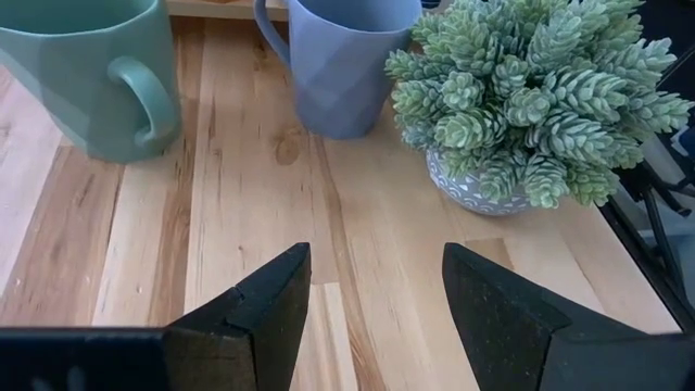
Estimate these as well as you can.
**If the photo were cut vertically halfway between the green mug at column 88, row 48 and the blue-grey mug at column 345, row 33, would the green mug at column 88, row 48 be on the left or right piece?**
left

**Which image half, right or left, should the arm drop a lid in so it is on the other side from the potted spiky plant at column 529, row 103?**
left

**To drag the potted spiky plant at column 529, row 103 away from the green mug at column 88, row 48, should I pull it rightward in the picture?**
yes

